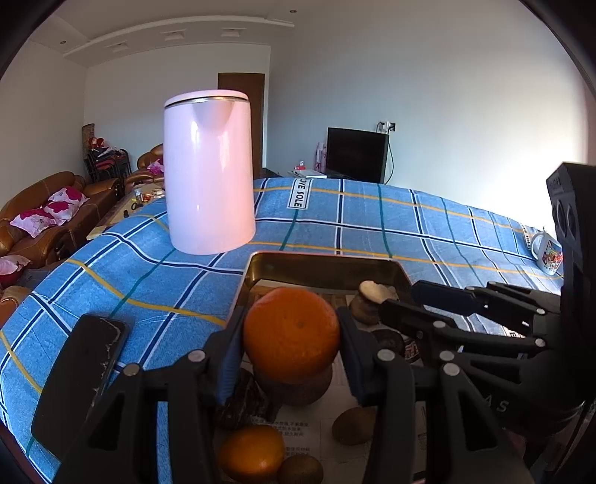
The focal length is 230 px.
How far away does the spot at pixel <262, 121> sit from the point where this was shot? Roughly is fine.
around 3869 mm
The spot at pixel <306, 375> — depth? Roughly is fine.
around 87 mm
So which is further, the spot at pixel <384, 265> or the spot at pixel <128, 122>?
the spot at pixel <128, 122>
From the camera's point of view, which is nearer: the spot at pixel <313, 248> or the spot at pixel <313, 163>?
the spot at pixel <313, 248>
